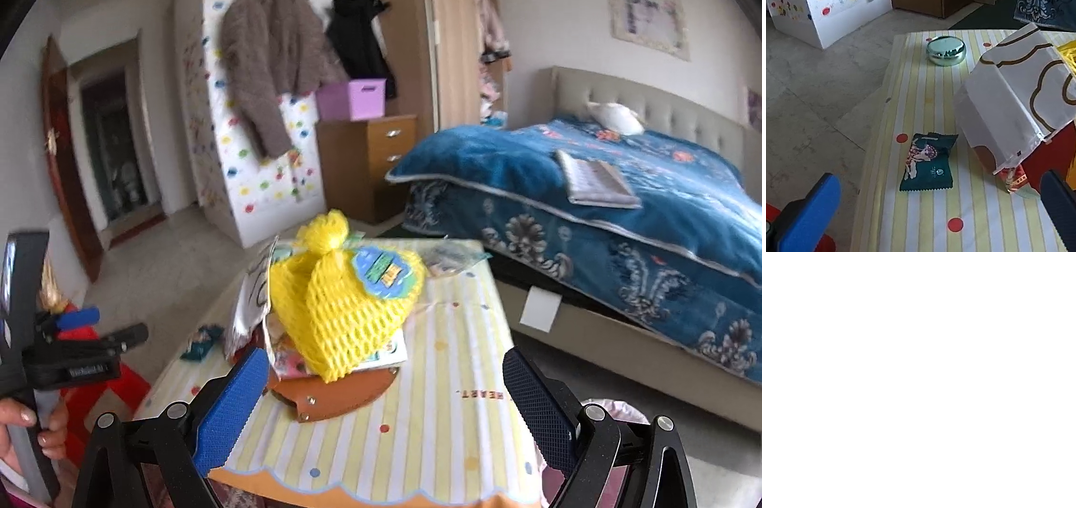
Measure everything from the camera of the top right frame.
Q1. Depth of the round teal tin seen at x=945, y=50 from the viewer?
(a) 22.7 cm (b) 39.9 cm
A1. b

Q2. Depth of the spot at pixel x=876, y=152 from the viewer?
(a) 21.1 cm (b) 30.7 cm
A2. b

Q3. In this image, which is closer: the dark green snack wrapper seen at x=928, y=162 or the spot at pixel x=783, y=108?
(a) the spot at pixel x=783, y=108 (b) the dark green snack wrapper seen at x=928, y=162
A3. b

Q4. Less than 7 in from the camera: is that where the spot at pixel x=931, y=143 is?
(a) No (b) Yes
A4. a

